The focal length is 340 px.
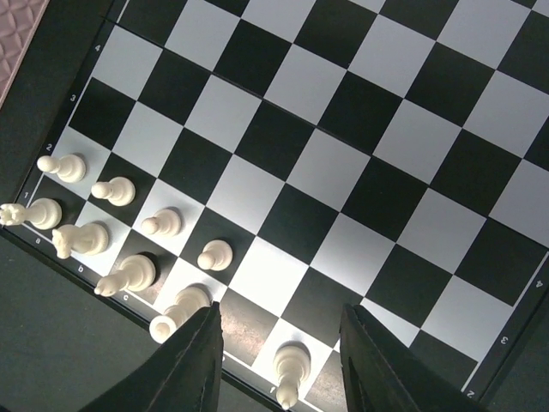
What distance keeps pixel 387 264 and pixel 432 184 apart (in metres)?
0.045

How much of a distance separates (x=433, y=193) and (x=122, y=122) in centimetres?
16.9

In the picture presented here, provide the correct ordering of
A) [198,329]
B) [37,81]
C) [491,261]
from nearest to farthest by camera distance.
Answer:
1. [198,329]
2. [491,261]
3. [37,81]

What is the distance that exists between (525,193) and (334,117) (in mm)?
98

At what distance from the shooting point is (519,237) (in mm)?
159

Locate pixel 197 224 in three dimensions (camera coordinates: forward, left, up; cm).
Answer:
(18.0, 3.9, -0.9)

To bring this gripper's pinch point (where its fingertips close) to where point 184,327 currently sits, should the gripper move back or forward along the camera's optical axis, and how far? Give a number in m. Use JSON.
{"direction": "back", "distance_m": 0.020}

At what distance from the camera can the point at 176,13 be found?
18.1 cm

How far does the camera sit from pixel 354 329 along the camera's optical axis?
0.078 metres

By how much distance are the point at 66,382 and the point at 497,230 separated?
0.864 feet

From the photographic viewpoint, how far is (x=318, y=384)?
0.568 ft

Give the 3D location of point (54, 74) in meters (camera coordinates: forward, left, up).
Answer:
(0.207, 0.135, 0.083)

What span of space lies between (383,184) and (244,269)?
0.084m

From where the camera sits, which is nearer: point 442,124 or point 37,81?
point 442,124

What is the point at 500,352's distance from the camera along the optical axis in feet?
0.529

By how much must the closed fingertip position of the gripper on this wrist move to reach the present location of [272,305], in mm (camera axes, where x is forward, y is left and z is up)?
(80, 2, -18)

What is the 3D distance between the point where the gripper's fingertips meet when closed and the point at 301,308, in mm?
81

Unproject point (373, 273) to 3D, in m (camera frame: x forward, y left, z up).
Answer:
(0.168, -0.051, -0.033)

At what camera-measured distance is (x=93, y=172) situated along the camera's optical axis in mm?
189

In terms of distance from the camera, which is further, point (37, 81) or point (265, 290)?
point (37, 81)

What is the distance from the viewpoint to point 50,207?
0.609 feet

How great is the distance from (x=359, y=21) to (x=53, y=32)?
185mm

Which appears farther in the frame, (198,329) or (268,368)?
(268,368)

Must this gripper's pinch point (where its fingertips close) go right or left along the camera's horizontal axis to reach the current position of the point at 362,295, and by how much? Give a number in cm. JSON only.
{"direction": "right", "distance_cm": 4.3}

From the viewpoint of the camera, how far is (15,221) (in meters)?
0.167

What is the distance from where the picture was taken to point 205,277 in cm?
18.0

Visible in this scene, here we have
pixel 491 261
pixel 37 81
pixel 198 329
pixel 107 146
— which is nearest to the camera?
pixel 198 329
